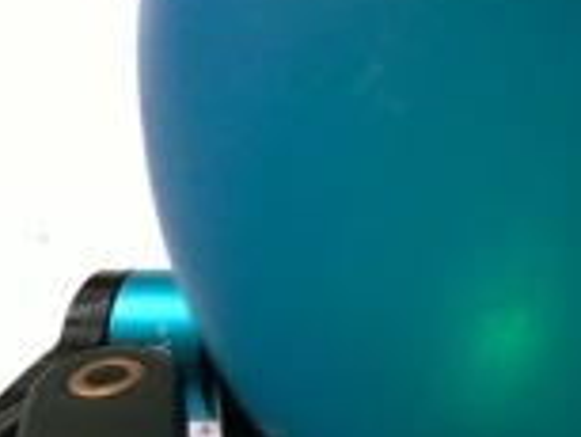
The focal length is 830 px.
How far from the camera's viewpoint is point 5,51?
0.855 feet

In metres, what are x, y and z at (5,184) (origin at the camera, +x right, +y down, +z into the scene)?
(-0.073, -0.009, 0.238)

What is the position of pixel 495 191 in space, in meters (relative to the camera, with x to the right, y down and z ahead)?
(0.013, -0.002, 0.053)

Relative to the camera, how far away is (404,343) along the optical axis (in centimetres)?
5.8

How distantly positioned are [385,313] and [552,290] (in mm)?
12

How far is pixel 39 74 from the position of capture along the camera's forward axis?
25.5 cm

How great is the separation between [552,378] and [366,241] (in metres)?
0.016

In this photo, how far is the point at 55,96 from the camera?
9.85 inches

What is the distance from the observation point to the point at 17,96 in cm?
25.2

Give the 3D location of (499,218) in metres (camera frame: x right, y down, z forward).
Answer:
(0.014, 0.000, 0.053)

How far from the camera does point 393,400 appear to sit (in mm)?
60

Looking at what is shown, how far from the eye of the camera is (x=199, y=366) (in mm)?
93

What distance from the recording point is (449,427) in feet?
0.191

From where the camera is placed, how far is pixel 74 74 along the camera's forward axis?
0.253 metres
